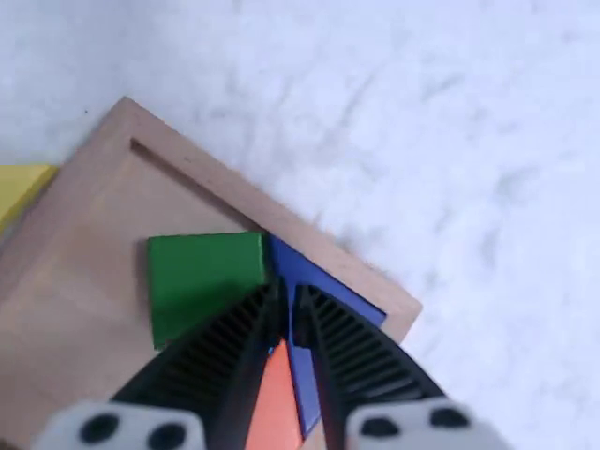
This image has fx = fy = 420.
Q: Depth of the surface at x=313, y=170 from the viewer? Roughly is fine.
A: About 15 cm.
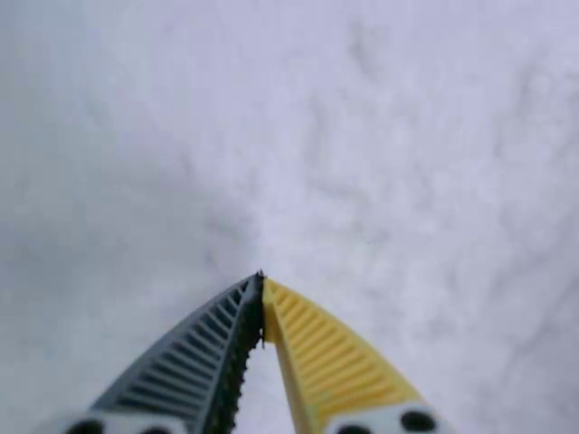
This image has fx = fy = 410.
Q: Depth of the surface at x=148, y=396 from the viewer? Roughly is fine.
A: About 8 cm.
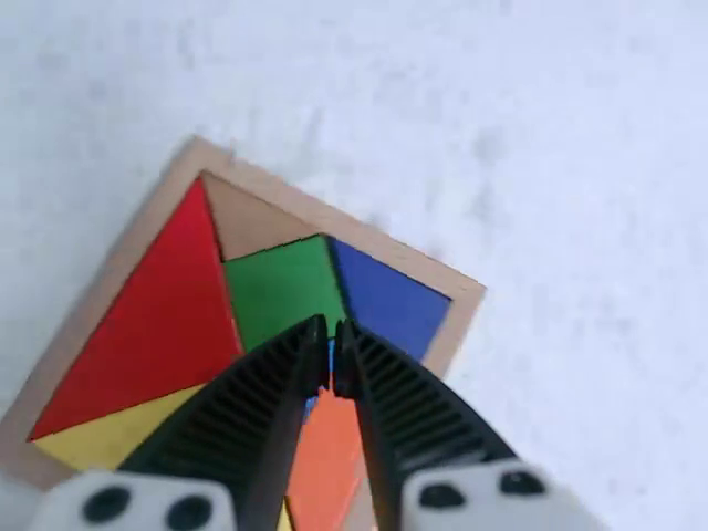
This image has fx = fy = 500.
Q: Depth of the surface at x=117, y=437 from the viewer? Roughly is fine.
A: About 16 cm.
